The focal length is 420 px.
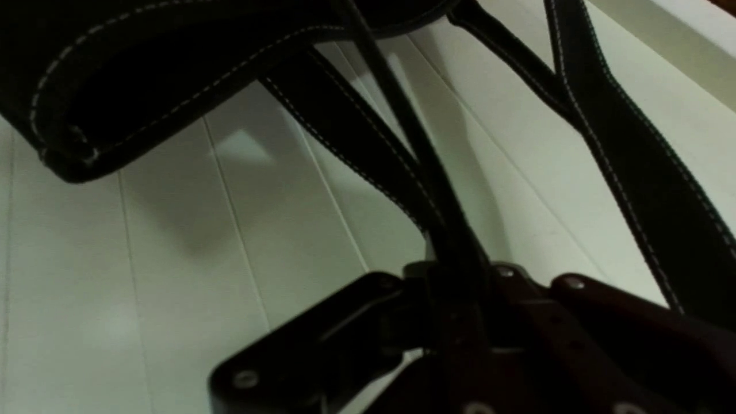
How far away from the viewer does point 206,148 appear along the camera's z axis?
1.233ft

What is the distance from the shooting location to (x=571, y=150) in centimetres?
39.6

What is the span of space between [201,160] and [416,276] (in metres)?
0.292

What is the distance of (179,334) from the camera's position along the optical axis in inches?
11.47

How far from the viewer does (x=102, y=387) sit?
0.272 m

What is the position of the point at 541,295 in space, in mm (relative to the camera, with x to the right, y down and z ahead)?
(47, 24, 116)

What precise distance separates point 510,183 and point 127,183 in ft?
1.073

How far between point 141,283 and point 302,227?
0.405 feet

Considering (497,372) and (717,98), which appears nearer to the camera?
(497,372)

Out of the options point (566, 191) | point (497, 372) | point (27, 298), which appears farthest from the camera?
point (566, 191)

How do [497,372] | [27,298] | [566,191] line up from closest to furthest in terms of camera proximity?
[497,372], [27,298], [566,191]

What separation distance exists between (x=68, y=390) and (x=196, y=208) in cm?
14.7

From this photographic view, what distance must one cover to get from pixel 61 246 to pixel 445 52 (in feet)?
1.333

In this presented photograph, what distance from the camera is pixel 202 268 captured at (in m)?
0.317

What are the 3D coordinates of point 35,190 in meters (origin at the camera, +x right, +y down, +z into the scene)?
(-0.275, -0.015, 0.348)

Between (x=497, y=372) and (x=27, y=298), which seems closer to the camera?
(x=497, y=372)

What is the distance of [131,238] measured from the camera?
1.073ft

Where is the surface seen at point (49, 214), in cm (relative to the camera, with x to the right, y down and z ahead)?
(-25.5, 0.5, 33.7)

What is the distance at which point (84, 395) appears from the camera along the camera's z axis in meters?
0.270

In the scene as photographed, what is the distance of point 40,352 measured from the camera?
0.283 m

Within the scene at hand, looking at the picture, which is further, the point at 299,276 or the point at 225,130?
the point at 225,130

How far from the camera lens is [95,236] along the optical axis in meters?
0.328

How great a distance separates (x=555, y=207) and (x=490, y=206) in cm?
5.6
